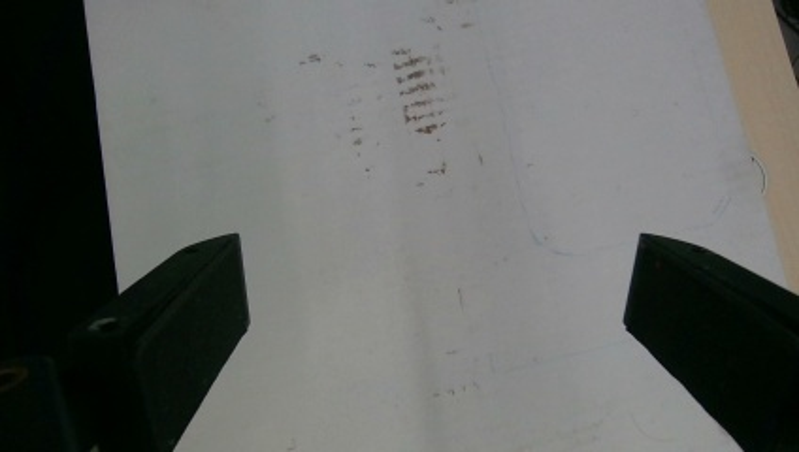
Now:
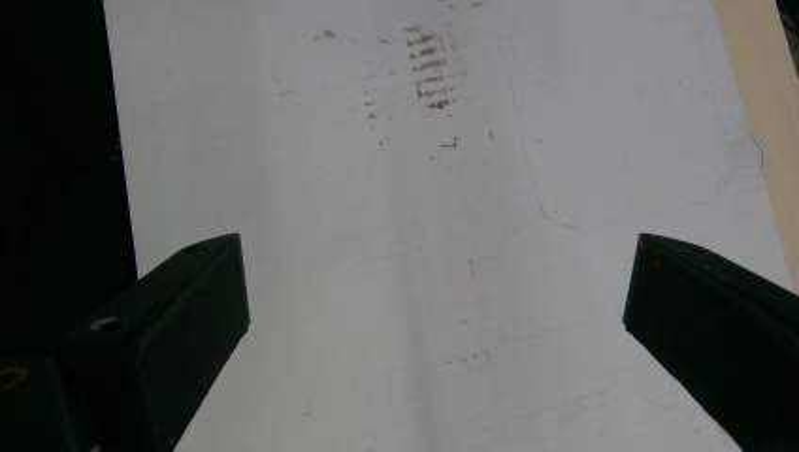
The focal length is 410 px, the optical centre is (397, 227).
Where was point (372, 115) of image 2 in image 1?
[358, 141]
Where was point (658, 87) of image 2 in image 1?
[654, 108]
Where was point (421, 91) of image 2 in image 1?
[408, 115]
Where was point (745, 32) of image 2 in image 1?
[744, 49]
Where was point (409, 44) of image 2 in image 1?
[397, 67]
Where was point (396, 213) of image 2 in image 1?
[383, 242]
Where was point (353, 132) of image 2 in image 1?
[339, 159]
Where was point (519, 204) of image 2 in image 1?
[509, 230]
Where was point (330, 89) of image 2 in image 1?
[316, 115]
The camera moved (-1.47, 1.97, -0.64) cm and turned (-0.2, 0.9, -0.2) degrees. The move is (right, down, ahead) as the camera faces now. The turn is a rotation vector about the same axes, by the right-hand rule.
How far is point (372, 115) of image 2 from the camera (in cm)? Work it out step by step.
Match in image 1: (358, 141)
Lens distortion: small
With the camera's turn undone = (358, 141) rotated by (0.2, -0.9, 0.2) degrees = (352, 139)
Shift in y = 139 − 115 = 24 px
Pixels from centre = 139 − 227 = -88 px
Depth = (focal length × move down − pixels from centre × move ahead) ÷ shift = (410 × 1.97 − (-88) × (-0.64)) ÷ 24 = (807.7 − 56.32) ÷ 24 = 751.38 ÷ 24 = 31.3 cm
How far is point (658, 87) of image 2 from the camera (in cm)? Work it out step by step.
Match in image 1: (654, 108)
Lens distortion: small
With the camera's turn undone = (654, 108) rotated by (0.2, -0.9, 0.2) degrees = (646, 108)
Shift in y = 108 − 87 = 21 px
Pixels from centre = 108 − 227 = -119 px
Depth = (focal length × move down − pixels from centre × move ahead) ÷ shift = (410 × 1.97 − (-119) × (-0.64)) ÷ 21 = (807.7 − 76.16) ÷ 21 = 731.54 ÷ 21 = 34.8 cm
